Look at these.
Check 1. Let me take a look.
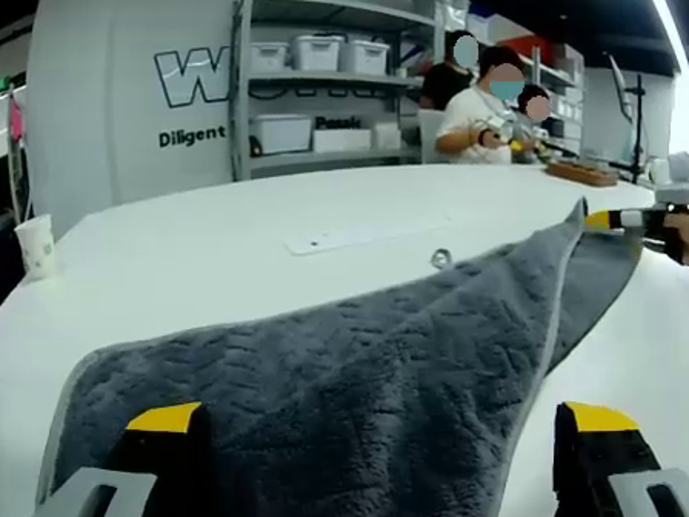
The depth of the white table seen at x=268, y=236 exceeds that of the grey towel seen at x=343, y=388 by 29.3 centimeters.
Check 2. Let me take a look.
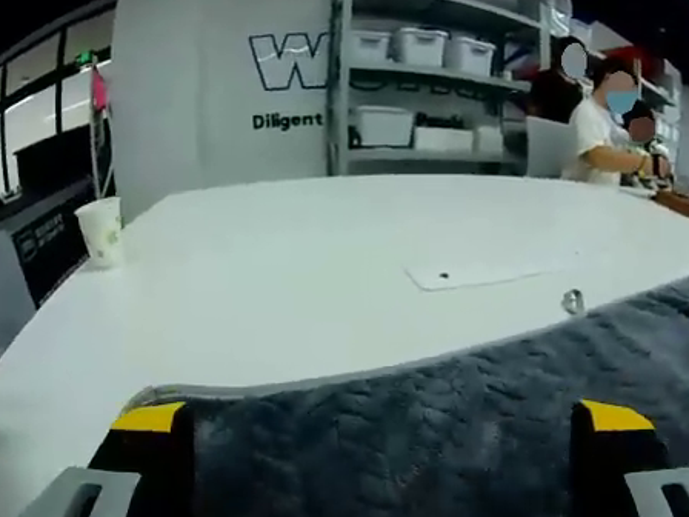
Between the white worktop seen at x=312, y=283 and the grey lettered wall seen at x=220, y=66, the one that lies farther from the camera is the grey lettered wall.
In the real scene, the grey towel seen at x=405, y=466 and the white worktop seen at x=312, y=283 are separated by 21.2 centimeters, point to point.
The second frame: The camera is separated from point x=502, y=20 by 178.7 centimeters.
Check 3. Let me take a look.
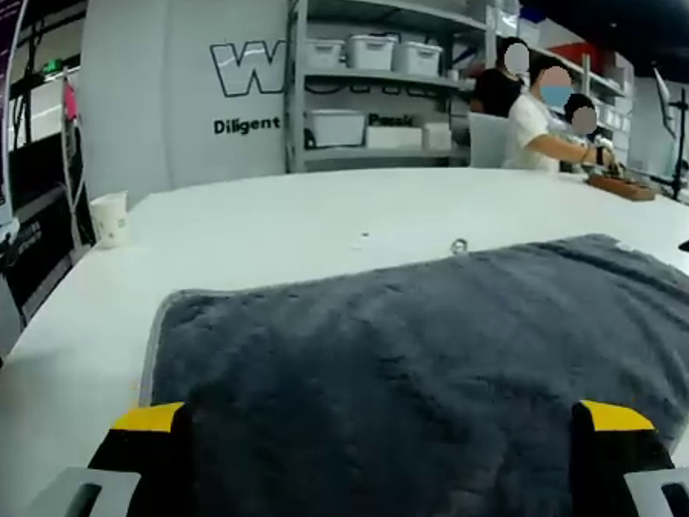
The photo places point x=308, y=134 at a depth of 227.1 centimeters.
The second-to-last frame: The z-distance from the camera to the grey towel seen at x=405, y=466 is 12.8 centimeters.
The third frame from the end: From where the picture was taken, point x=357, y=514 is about 9.8 centimeters away.
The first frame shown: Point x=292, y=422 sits 13.9 centimeters from the camera.
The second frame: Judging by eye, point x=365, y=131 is 208.2 centimeters from the camera.
